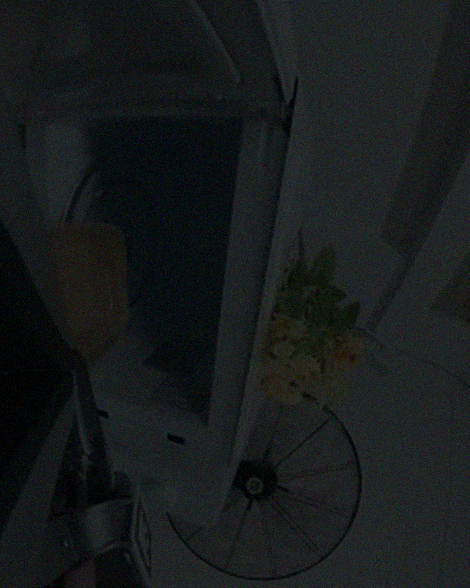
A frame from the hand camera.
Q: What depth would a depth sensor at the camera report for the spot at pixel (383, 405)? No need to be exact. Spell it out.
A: one hundred sixty-four centimetres
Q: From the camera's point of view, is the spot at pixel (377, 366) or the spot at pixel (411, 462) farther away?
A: the spot at pixel (377, 366)
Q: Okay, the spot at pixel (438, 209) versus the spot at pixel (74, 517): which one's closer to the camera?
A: the spot at pixel (74, 517)
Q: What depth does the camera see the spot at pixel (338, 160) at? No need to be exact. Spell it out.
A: one hundred twenty-seven centimetres
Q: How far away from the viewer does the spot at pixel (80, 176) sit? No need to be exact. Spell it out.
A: thirty-one centimetres
